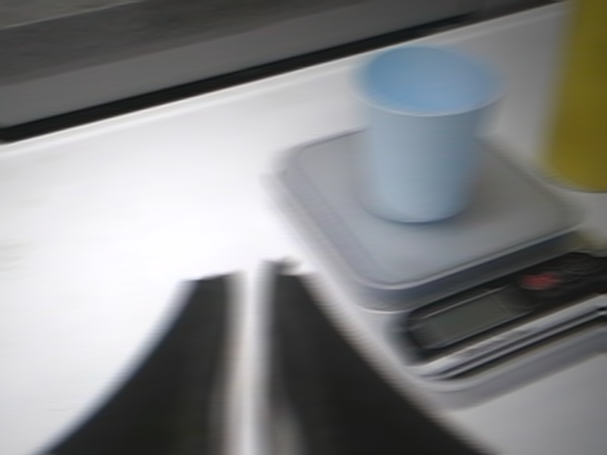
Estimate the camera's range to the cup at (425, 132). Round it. 41 centimetres
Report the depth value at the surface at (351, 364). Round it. 9 centimetres
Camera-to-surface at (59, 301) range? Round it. 47 centimetres
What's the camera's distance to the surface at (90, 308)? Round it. 46 centimetres
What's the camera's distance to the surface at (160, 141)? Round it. 60 centimetres
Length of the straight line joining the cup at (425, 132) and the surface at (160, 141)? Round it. 26 centimetres
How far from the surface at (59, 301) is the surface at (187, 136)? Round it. 18 centimetres
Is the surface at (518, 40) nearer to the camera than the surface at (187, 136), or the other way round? the surface at (187, 136)
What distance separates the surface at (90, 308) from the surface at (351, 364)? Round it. 39 centimetres
